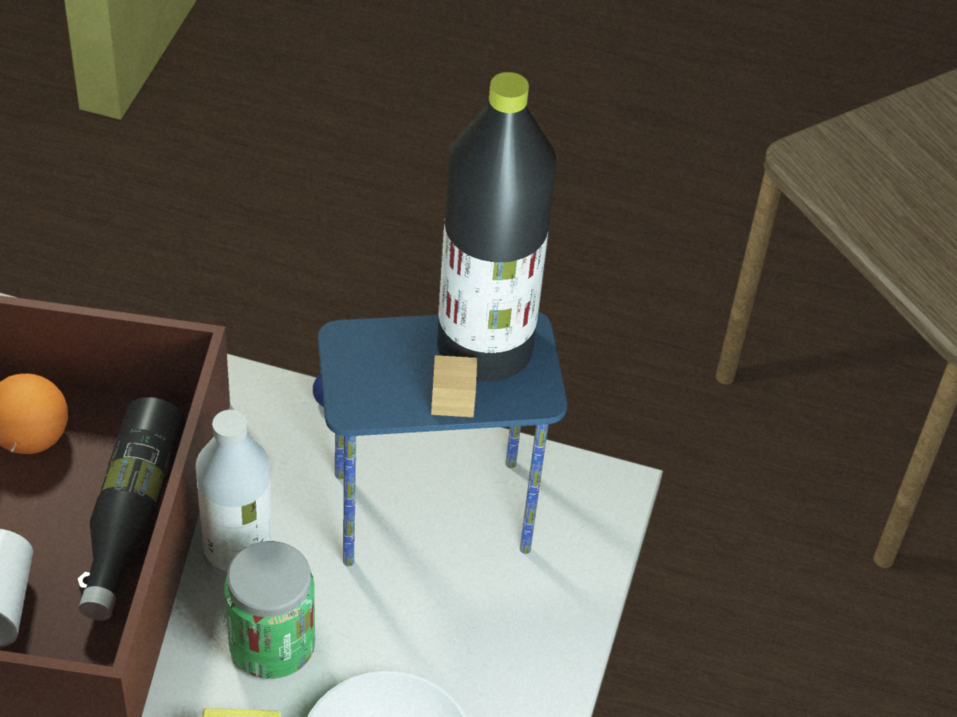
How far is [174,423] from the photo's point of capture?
6.052 feet

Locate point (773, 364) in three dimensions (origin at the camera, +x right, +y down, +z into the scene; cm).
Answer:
(44.9, 0.9, 287.4)

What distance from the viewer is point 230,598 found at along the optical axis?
5.446 feet

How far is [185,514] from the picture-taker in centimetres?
176.6

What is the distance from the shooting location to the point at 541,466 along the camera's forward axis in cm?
172.6

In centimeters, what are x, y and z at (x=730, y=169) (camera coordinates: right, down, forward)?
(42.0, -31.7, 315.0)

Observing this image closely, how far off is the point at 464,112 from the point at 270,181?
0.37m

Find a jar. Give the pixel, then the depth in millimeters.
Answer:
(270, 609), 1637 millimeters

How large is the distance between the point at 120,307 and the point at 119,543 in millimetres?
1169

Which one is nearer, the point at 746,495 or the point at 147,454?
the point at 147,454

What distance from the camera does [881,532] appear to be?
2.68 metres

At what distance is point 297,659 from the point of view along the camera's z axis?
1.71 metres

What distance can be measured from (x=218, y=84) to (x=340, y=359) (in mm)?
1623

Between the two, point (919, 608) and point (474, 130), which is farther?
point (919, 608)

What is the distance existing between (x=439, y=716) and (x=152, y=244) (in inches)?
56.93

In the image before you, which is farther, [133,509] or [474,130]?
[133,509]

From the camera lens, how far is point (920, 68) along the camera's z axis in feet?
10.99

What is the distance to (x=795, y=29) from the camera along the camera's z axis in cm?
339.8
